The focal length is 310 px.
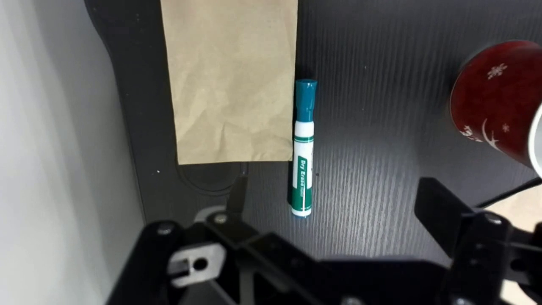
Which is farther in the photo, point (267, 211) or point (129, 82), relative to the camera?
point (267, 211)

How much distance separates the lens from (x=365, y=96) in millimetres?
279

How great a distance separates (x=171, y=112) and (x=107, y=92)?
0.237 meters

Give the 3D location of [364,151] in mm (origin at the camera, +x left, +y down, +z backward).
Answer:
(-88, -3, -300)

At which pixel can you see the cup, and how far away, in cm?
(499, 98), 22.6 cm

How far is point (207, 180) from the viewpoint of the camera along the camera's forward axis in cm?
31.2

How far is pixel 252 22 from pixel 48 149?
280 millimetres

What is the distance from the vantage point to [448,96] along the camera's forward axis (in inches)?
11.00

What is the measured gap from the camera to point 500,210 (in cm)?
32.5

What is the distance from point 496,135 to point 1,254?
1.471ft

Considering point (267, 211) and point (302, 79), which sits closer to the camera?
point (302, 79)

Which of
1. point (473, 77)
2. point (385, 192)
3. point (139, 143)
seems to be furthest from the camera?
point (385, 192)

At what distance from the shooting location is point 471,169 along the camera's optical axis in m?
0.308

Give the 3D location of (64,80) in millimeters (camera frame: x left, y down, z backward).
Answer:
(253, -90, -378)

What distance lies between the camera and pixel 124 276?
8.6 centimetres

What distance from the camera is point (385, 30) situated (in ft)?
0.851

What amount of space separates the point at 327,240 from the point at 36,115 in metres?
0.347

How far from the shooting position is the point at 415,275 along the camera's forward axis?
3.53 inches
